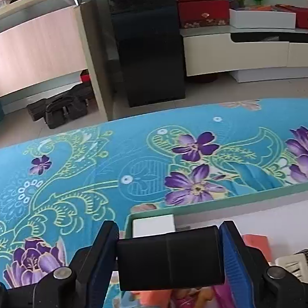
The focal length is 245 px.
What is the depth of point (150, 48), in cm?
111.6
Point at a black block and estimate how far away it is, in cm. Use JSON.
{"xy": [170, 262], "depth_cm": 10.0}
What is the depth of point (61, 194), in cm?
31.4
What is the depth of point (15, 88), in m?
1.270
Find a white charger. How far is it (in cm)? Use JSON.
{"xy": [153, 224], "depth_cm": 23.8}
